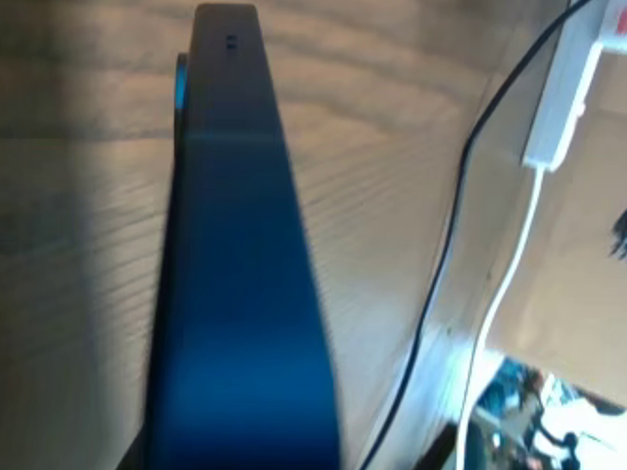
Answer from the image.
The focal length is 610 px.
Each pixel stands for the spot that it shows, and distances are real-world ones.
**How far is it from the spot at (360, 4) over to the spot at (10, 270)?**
about 6in

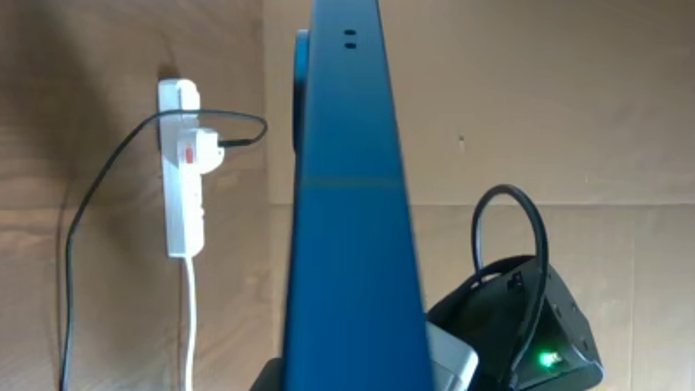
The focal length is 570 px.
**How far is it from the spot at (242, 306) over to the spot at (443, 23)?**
about 23in

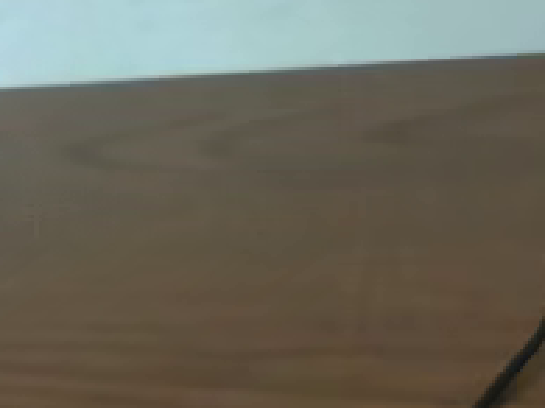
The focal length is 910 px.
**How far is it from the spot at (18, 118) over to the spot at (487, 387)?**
about 18in

